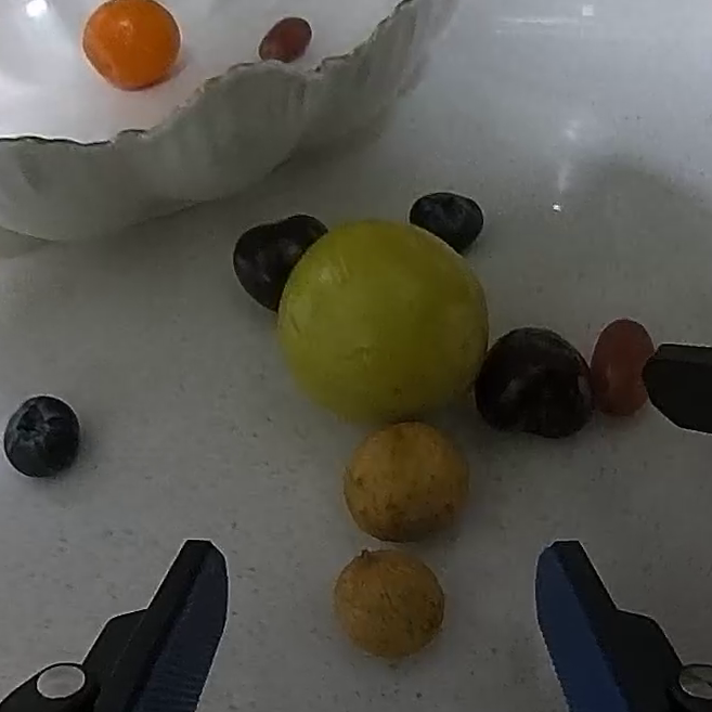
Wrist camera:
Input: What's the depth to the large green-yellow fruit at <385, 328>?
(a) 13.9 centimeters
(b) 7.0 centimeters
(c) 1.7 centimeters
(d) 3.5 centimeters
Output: (a) 13.9 centimeters
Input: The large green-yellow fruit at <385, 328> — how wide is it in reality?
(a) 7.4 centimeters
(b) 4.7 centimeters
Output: (b) 4.7 centimeters
